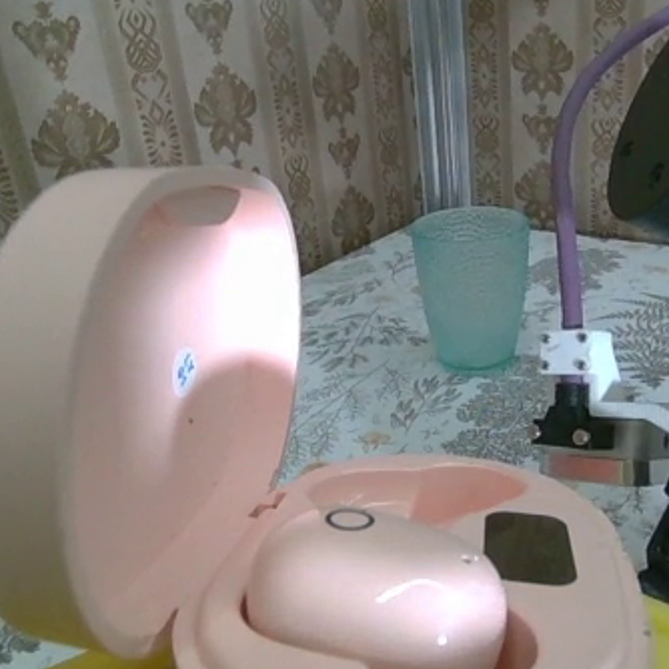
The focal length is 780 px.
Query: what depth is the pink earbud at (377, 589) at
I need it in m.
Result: 0.058 meters
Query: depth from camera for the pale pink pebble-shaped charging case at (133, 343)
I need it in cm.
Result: 6.9 centimeters
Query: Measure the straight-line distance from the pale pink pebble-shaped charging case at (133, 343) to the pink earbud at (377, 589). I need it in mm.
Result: 31 millimeters
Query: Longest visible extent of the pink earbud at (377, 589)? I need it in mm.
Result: 21 millimeters
